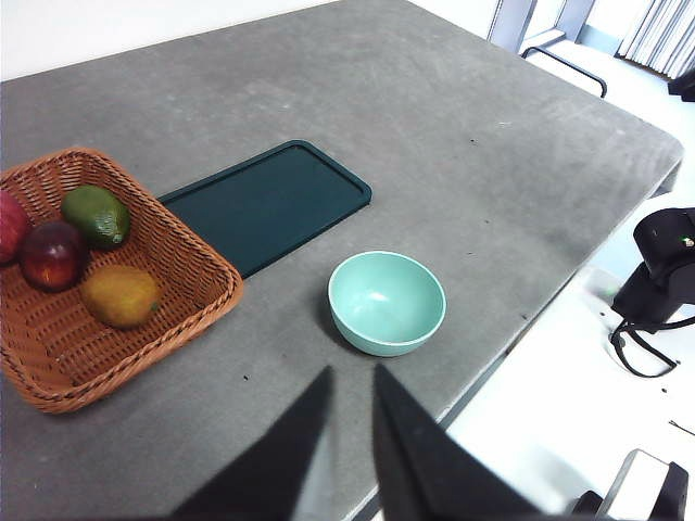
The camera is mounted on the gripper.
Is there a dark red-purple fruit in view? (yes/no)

yes

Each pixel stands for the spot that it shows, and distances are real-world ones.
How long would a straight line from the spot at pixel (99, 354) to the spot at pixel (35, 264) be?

10 cm

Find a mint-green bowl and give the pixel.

(386, 301)

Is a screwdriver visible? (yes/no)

no

